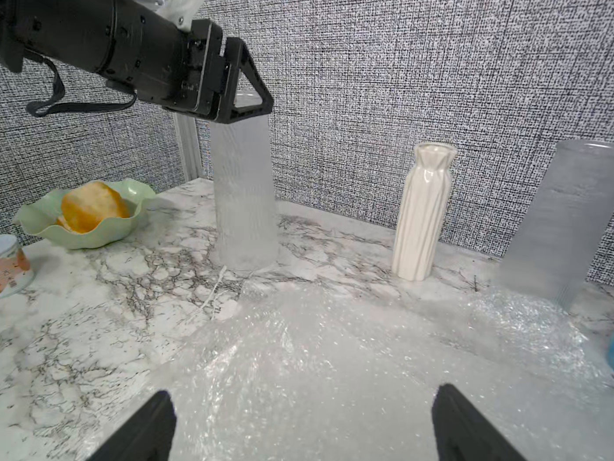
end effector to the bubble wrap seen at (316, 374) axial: 173mm
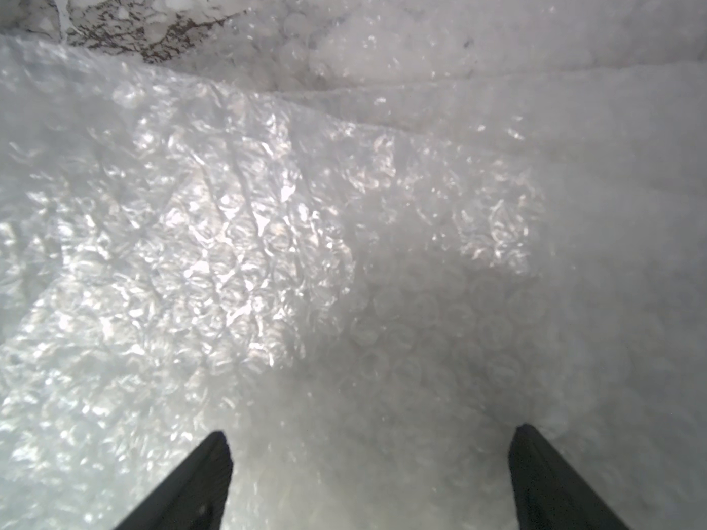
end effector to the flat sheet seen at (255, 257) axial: 43mm
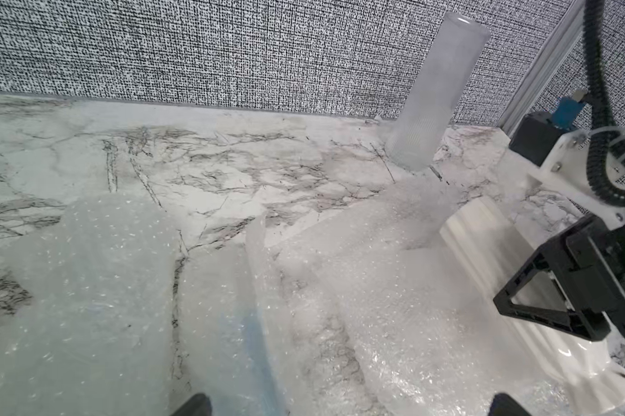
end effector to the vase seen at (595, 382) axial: 90mm
